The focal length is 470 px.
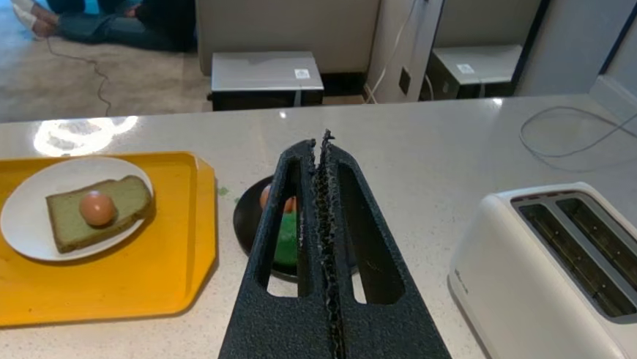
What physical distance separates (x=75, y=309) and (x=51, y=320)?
0.095 ft

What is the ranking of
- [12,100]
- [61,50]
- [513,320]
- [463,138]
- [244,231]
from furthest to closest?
1. [61,50]
2. [12,100]
3. [463,138]
4. [244,231]
5. [513,320]

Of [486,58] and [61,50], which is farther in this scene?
[61,50]

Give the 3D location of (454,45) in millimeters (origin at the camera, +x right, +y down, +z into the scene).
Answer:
(671, -673, 2469)

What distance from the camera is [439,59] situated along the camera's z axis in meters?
2.34

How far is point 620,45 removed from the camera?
98.8cm

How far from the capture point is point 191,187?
0.70 meters

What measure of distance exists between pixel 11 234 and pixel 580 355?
2.079 ft

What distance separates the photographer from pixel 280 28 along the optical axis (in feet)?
7.22

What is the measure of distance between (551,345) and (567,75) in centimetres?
88.0

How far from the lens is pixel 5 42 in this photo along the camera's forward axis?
271.9cm

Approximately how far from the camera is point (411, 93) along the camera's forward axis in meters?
1.95

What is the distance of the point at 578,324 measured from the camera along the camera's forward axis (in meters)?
0.40

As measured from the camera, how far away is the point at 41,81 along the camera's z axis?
240.6 centimetres

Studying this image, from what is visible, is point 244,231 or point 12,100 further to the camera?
point 12,100

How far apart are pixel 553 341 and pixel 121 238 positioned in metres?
0.49

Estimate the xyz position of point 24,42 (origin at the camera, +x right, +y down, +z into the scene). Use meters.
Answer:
(-1.797, -0.836, 2.735)

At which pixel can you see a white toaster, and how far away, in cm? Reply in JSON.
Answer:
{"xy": [583, 297], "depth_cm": 41.1}
